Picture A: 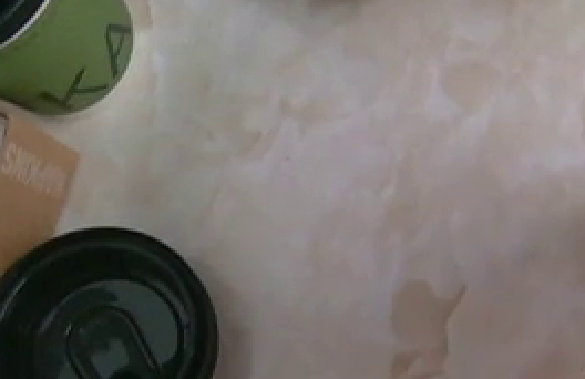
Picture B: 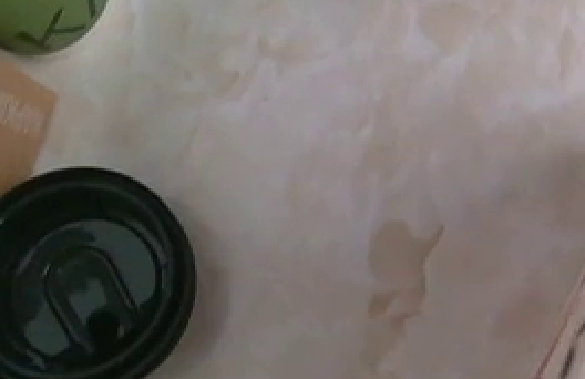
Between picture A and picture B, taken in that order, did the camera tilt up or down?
down
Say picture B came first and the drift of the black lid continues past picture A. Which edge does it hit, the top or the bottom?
the bottom
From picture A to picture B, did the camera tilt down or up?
down
